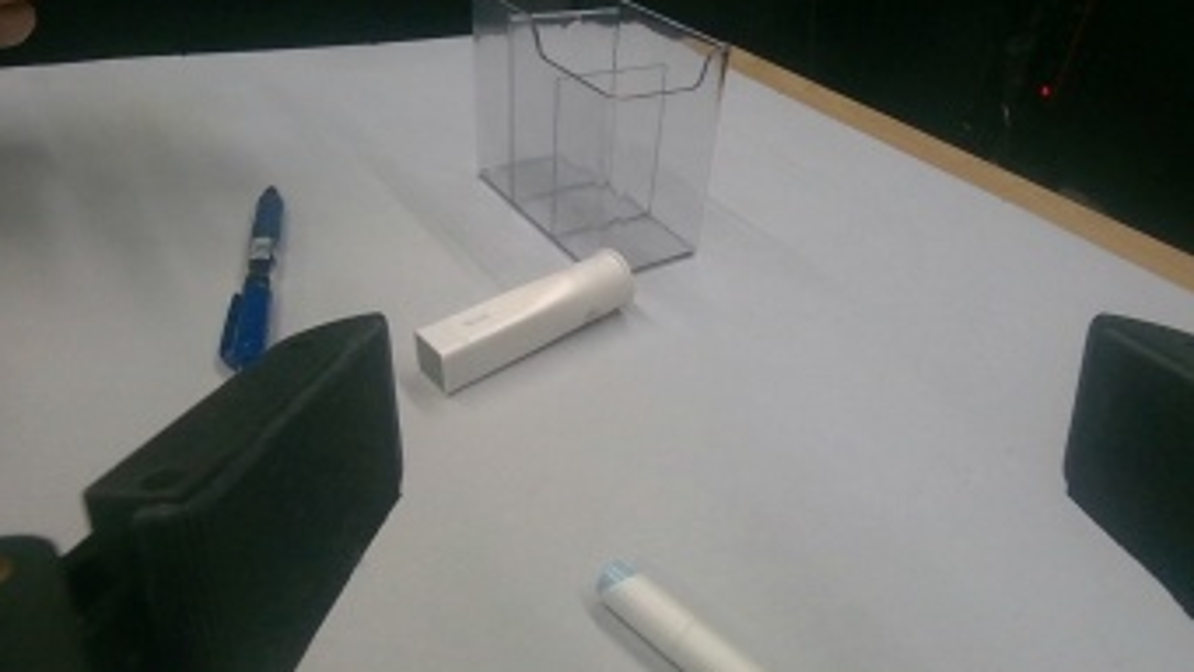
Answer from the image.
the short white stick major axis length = 9.3 centimeters
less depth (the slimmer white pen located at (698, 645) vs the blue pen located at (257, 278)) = the slimmer white pen
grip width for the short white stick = 2.5 centimeters
